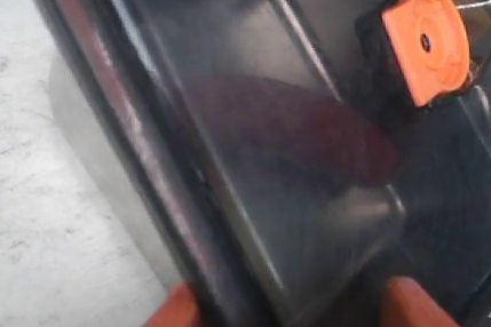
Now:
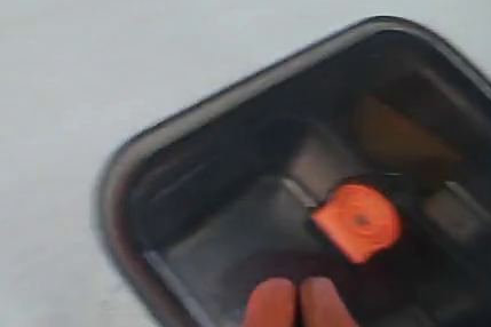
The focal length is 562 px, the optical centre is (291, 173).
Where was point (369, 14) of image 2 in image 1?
out of view
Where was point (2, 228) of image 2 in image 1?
out of view
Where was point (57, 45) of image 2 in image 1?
out of view
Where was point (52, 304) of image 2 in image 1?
out of view
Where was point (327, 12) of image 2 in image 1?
out of view
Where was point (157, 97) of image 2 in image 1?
out of view
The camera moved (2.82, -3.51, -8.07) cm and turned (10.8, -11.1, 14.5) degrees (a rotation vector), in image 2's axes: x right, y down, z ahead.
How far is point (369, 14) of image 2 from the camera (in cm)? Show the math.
Match in image 1: out of view, so can't triangulate
Depth ≈ 42.8 cm
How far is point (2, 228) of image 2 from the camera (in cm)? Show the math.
Match in image 1: out of view, so can't triangulate
Depth ≈ 26.1 cm
